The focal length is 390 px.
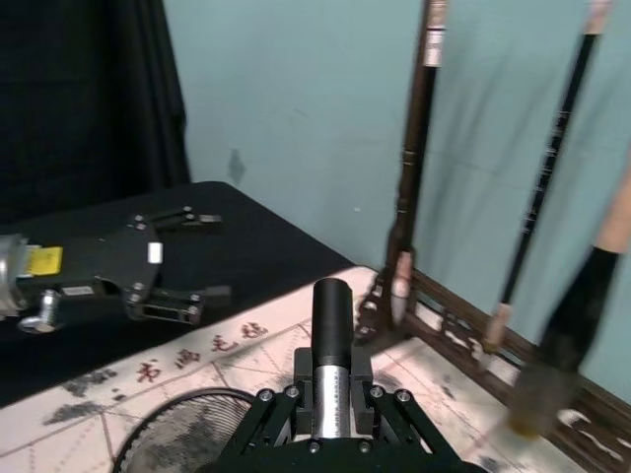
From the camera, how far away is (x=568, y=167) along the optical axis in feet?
0.996

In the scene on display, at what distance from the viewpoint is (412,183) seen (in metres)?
0.291

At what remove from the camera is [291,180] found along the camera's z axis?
1.971 feet

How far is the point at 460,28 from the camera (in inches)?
13.17

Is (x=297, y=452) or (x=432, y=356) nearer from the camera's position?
(x=297, y=452)

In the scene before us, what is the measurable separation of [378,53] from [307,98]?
131 mm

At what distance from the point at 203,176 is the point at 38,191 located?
1.118ft

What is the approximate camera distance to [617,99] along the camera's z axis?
0.269m

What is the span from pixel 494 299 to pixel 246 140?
1.529 ft

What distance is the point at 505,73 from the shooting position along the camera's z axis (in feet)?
1.045

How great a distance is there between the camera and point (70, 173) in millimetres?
838

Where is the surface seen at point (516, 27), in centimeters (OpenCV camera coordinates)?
(15.9, -16.5, 30.2)

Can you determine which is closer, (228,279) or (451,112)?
(451,112)

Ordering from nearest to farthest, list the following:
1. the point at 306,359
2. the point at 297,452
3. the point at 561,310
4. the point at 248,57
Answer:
the point at 297,452 → the point at 306,359 → the point at 561,310 → the point at 248,57

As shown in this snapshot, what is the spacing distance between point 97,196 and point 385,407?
0.931 metres

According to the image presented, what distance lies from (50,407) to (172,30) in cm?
70.3

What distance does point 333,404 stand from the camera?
5.80 inches

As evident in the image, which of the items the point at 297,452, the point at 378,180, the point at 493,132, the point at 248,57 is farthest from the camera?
the point at 248,57

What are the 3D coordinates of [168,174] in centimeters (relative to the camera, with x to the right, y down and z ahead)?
(-33.7, -14.3, 89.9)

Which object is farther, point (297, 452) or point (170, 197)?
point (170, 197)

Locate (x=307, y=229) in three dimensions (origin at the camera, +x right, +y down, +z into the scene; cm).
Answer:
(-1.0, -1.1, 60.5)

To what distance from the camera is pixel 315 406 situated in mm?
149

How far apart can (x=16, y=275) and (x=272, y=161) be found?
0.403 m
